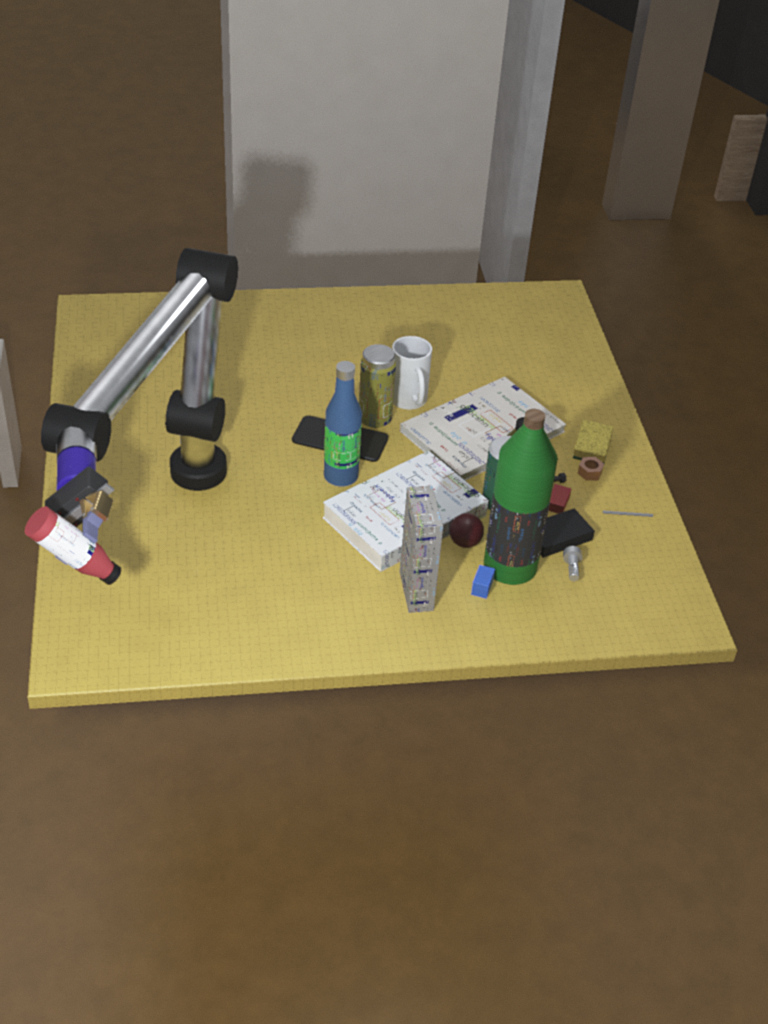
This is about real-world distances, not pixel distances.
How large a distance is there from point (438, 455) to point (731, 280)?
7.878ft

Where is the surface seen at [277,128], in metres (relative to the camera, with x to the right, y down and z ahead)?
(-0.253, -0.910, 3.222)

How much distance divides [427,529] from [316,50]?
5.152ft

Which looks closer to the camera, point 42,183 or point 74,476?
point 74,476

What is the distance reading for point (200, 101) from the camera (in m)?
5.13

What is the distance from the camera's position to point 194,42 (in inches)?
216.83

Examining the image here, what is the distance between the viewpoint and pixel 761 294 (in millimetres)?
4368

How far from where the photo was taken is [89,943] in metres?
2.59

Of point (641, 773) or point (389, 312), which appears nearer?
point (389, 312)

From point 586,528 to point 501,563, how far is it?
184 millimetres

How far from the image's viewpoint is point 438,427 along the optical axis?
241.1 cm

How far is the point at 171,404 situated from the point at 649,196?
2856 millimetres

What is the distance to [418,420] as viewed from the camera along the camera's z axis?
242.2cm

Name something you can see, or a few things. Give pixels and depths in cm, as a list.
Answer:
- box (565, 532): 222.1 cm
- jar (377, 385): 235.6 cm

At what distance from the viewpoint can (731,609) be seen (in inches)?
131.13

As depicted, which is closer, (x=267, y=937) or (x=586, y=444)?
(x=586, y=444)

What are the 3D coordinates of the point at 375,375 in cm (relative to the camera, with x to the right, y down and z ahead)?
(-1.5, -23.5, 234.2)

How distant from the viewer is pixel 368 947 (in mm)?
2617
